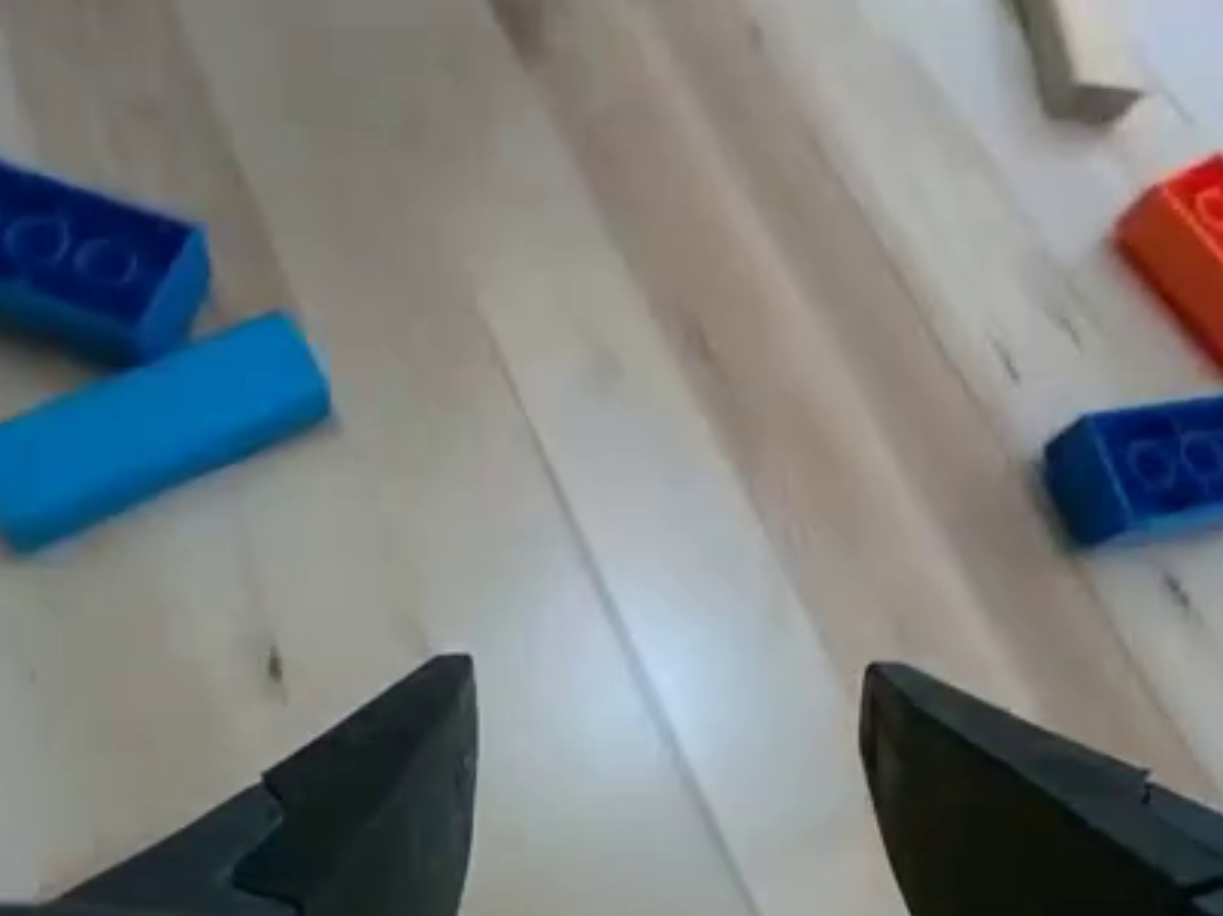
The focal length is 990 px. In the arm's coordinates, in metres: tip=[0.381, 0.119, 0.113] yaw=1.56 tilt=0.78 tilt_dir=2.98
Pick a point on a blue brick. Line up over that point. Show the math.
Blue brick: at (22, 253)
Spot straight below the gripper: (558, 825)
Offset right in the image: about -0.126 m
Offset up in the image: about 0.117 m
Image right, in the arm's axes = (cos(yaw), sin(yaw)) = (cos(1.56), sin(1.56)) = (0.011, 1.000)
Image up, in the arm's axes = (-sin(yaw), cos(yaw)) = (-1.000, 0.011)
Move = offset right * image right + offset up * image up = -0.126 * (0.011, 1.000) + 0.117 * (-1.000, 0.011) = (-0.118, -0.125) m
Goal = tip + move = (0.381, 0.119) + (-0.118, -0.125) = (0.263, -0.006) m
Length of the move = sqrt((-0.118)^2 + (-0.125)^2) = 0.172 m
Lined up to begin with (within 0.02 m)? 0.172 >= 0.02, so no
